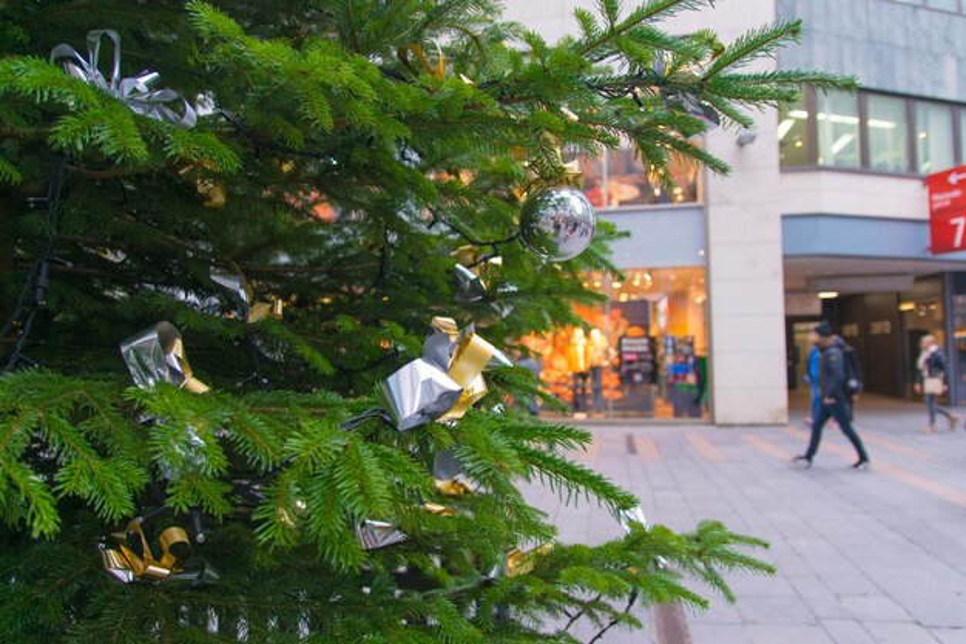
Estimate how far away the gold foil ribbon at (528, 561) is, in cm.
220.4
